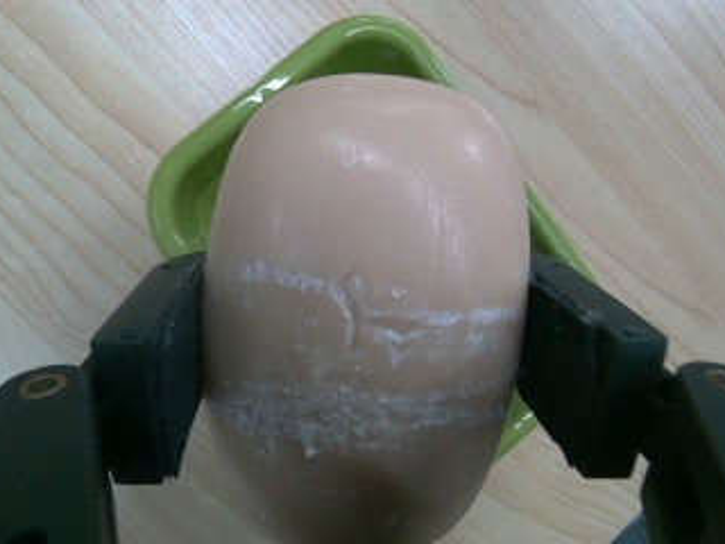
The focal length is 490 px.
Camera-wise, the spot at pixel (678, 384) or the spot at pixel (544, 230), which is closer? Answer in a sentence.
It's the spot at pixel (678, 384).

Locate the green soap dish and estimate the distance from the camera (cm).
(191, 184), 13.6 centimeters

